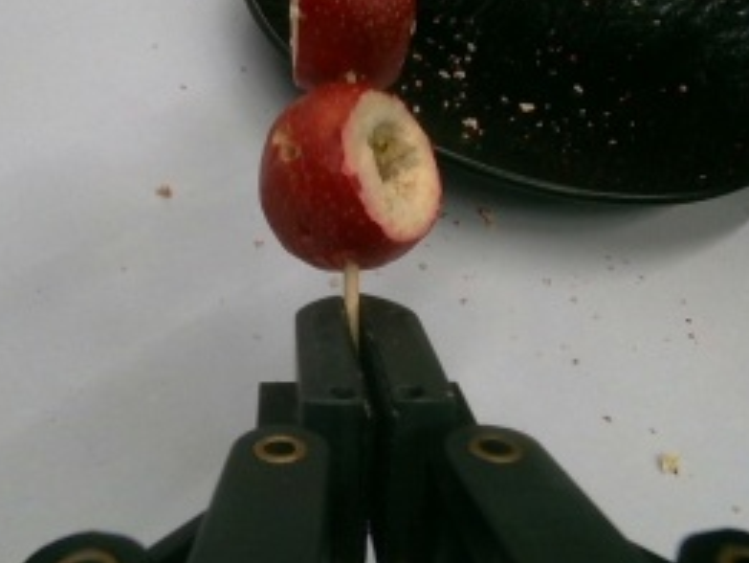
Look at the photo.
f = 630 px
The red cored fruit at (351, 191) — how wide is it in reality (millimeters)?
26 millimeters wide.
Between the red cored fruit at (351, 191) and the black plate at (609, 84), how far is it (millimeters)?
It's about 185 millimeters.
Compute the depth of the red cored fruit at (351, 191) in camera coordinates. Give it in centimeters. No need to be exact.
Approximately 9 centimeters.
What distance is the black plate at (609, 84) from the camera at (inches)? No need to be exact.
9 inches.
